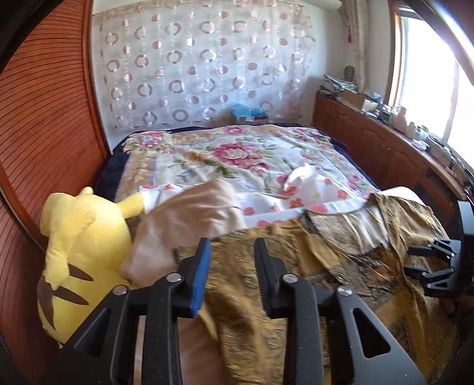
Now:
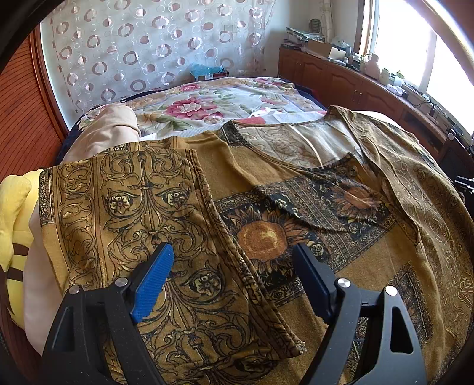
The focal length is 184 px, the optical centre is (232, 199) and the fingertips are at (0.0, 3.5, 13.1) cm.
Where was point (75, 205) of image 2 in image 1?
[214, 279]
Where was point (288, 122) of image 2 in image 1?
[342, 211]
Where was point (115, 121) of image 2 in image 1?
[227, 202]
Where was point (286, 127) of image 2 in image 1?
[341, 217]
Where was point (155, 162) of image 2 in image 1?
[269, 245]
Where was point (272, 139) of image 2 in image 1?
[333, 229]
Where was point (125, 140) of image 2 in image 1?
[240, 223]
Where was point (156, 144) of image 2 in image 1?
[264, 229]
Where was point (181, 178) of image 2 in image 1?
[285, 257]
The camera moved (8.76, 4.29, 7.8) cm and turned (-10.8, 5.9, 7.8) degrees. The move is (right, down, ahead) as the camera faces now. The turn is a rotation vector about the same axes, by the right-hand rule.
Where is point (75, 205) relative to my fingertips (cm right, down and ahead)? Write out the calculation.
Same point in image 1: (214, 279)
Lens distortion: too large to triangulate
Depth by eye: about 9.5 cm
Right of the camera: about -11.3 cm
Down from the camera: about 0.5 cm
Offset = (right, down, depth) - fingertips = (-11.3, 0.5, 9.5) - (0.0, 3.5, 13.1) = (-11.3, -3.0, -3.6) cm
Between the fingers? no
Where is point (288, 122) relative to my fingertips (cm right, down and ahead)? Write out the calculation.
Same point in image 1: (342, 211)
Lens distortion: too large to triangulate
Depth by eye: about 22.1 cm
Right of the camera: about 7.5 cm
Down from the camera: about -10.3 cm
Offset = (right, down, depth) - fingertips = (7.5, -10.3, 22.1) - (0.0, 3.5, 13.1) = (7.5, -13.8, 9.0) cm
Between the fingers? no
